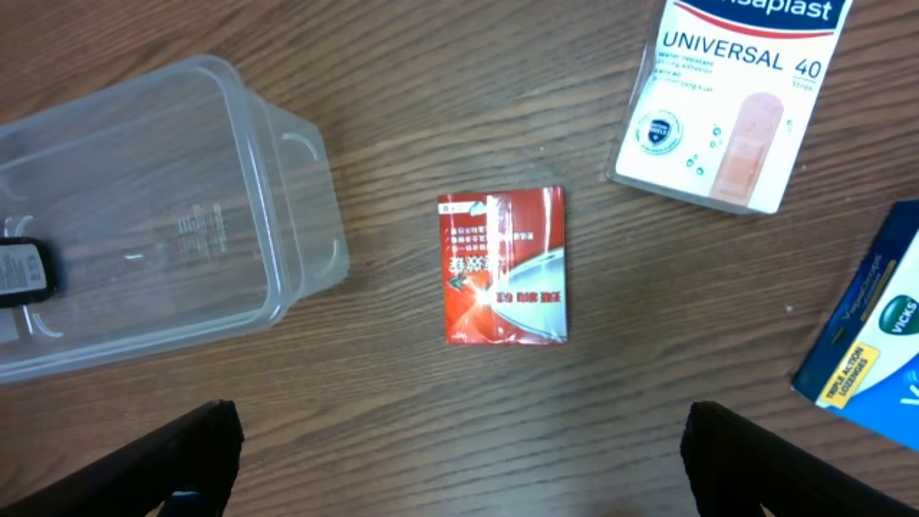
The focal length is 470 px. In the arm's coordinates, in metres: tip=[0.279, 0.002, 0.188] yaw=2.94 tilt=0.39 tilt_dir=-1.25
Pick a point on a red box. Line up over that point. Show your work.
Red box: at (503, 227)
Going straight down, the gripper lands at: (518, 293)
Error right in the picture ≈ -0.009 m
Error up in the picture ≈ 0.036 m
Picture right, in the arm's axes = (cos(yaw), sin(yaw)) = (cos(2.94), sin(2.94)) = (-0.980, 0.200)
Picture up, in the arm's axes = (-sin(yaw), cos(yaw)) = (-0.200, -0.980)
Move = error right × picture right + error up × picture up = -0.009 × (-0.980, 0.200) + 0.036 × (-0.200, -0.980) = (0.002, -0.037) m
New position = tip + move = (0.279, 0.002) + (0.002, -0.037) = (0.281, -0.035) m
Length of the move = √(0.002² + (-0.037)²) = 0.037 m
Lined up before the move (within 0.02 m)? 0.037 ≥ 0.02, so no
